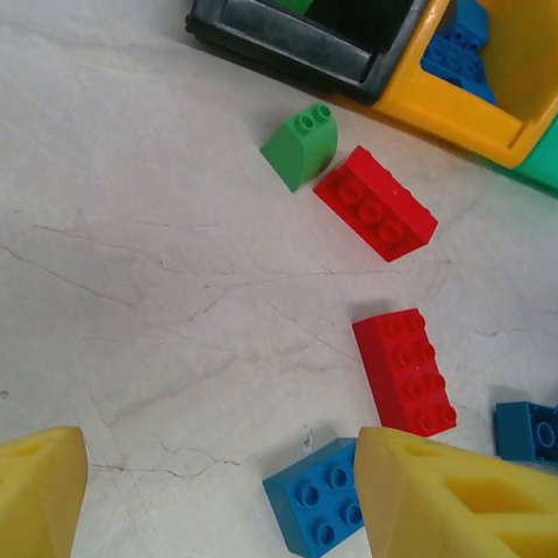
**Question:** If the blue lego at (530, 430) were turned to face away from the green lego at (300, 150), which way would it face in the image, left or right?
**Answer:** right

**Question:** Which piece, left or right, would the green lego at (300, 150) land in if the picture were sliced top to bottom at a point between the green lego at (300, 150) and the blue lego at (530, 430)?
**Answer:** left

